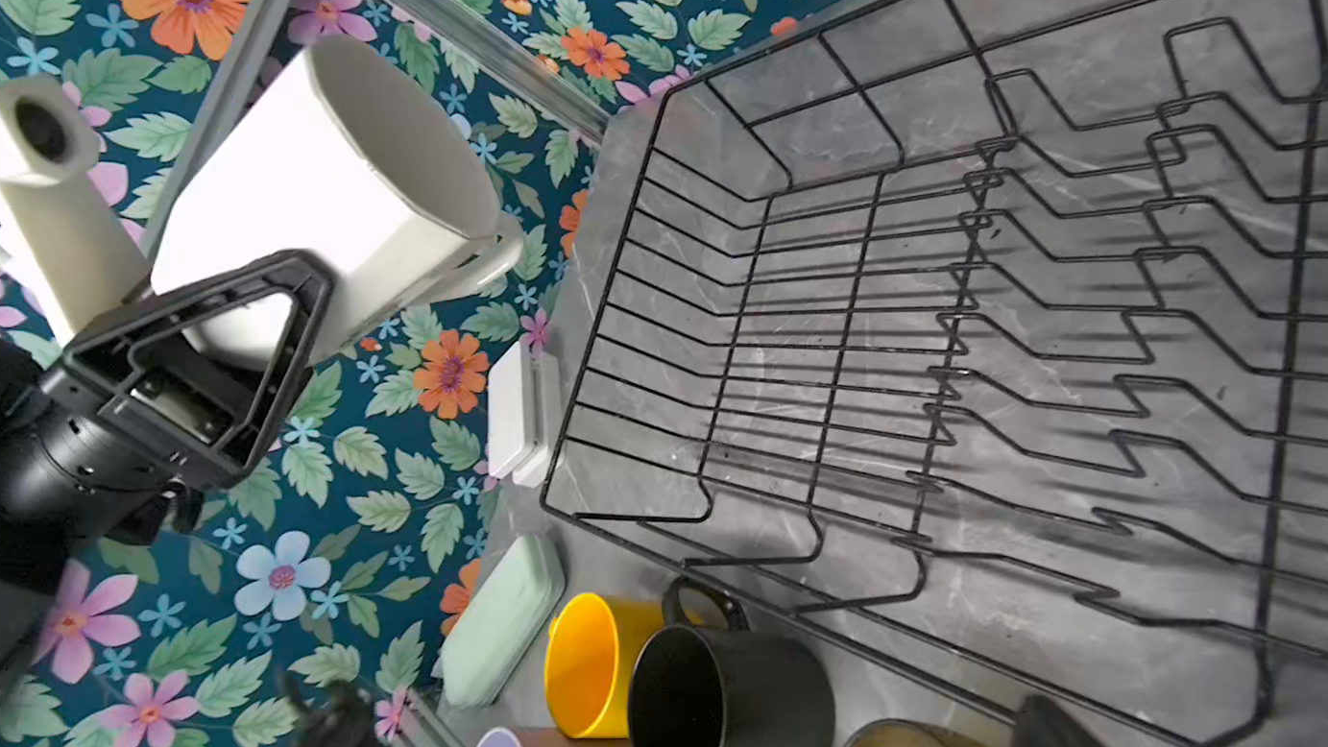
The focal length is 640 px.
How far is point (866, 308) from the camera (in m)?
0.454
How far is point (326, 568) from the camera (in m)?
0.729
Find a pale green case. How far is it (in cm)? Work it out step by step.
Location: (515, 601)
Edges: (448, 702), (551, 544)
Span in the image = sqrt((551 - 448)**2 + (702 - 544)**2) = 189 px
Actual span ~ 17.4 cm
Depth = focal length * actual span / span in the image = 640 * 17.4 / 189 = 58.9 cm
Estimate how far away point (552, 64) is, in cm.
85.0
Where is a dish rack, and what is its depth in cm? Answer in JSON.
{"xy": [1059, 376], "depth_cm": 35.2}
